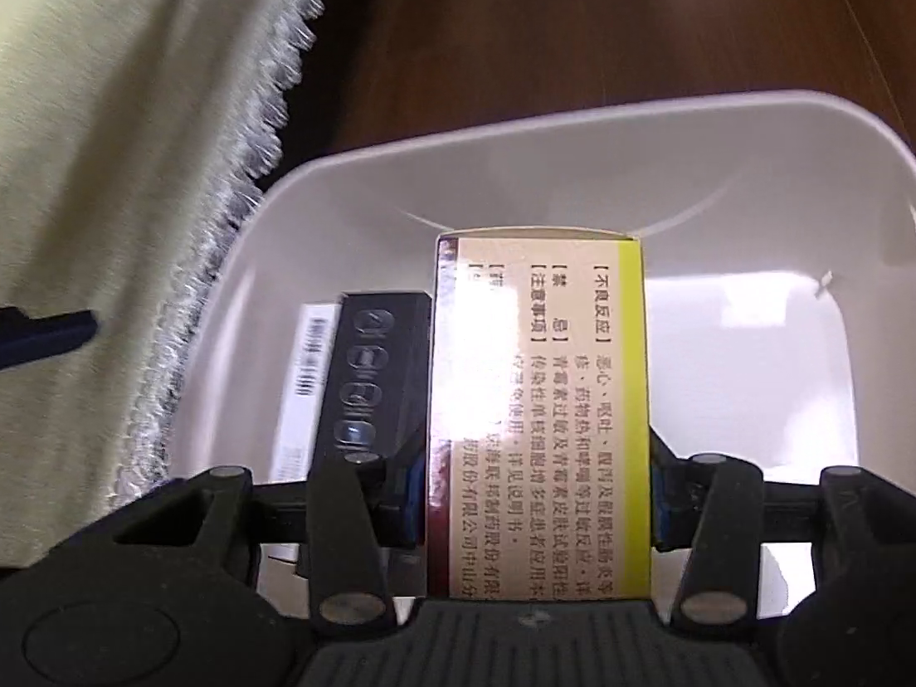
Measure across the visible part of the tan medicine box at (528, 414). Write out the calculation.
Actual size ≈ 3.7 cm
Opposite edges: (430, 414), (649, 414)
Apparent size = 649 − 430 = 219 px
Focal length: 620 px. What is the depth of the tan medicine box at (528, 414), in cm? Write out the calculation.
Distance = focal length × actual size ÷ apparent size = 620 × 3.7 ÷ 219 = 10.5 cm
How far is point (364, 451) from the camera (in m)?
0.222
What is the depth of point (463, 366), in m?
0.105
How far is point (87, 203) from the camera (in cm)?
32.4
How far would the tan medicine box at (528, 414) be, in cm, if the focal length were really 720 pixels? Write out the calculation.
Distance = focal length × actual size ÷ apparent size = 720 × 3.7 ÷ 219 = 12.2 cm
